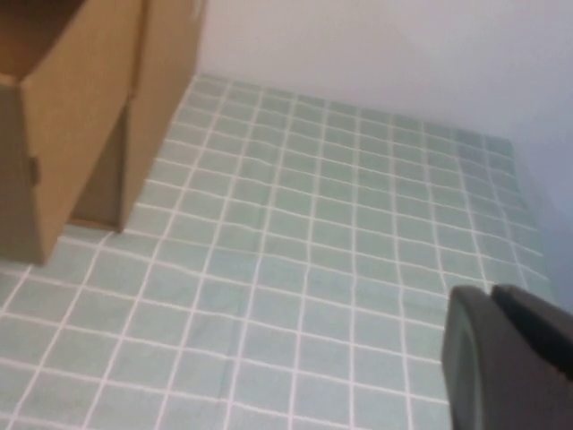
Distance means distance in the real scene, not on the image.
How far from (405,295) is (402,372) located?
0.09m

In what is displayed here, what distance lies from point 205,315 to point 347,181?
277mm

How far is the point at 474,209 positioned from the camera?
0.67 metres

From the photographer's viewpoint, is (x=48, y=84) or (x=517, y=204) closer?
(x=48, y=84)

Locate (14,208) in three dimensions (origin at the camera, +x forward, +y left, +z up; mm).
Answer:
(269, 130, 6)

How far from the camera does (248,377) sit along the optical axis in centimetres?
42.9

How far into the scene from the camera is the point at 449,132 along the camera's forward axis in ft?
2.66

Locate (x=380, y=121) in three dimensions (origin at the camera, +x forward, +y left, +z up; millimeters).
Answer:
(790, -148, 145)

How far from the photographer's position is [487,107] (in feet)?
2.60

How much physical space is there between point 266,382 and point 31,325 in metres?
0.19

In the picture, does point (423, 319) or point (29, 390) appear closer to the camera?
point (29, 390)

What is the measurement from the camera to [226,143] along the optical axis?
0.67 metres

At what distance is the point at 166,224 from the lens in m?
0.54

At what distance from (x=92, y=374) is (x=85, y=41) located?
9.59 inches

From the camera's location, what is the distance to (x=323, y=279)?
525 millimetres

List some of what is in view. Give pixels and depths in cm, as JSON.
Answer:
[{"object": "white wall", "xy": [403, 53], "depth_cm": 74.7}]

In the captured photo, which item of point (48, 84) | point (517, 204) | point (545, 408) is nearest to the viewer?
point (545, 408)

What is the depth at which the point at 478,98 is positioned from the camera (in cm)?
78.5
